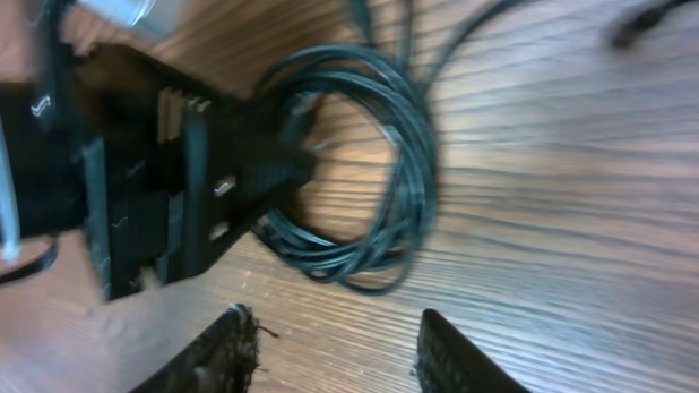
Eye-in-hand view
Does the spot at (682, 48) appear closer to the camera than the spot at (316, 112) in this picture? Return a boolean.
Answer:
True
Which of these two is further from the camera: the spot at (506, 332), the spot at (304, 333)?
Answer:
The spot at (304, 333).
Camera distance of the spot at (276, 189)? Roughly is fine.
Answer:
Approximately 17 cm.
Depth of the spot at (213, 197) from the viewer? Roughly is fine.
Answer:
Approximately 14 cm.
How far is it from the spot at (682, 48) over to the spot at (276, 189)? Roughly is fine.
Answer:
Approximately 16 cm.
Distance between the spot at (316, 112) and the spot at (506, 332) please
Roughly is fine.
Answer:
Approximately 15 cm.
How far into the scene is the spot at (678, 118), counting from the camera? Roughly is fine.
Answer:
Approximately 13 cm.
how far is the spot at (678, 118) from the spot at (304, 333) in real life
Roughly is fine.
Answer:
Approximately 21 cm.
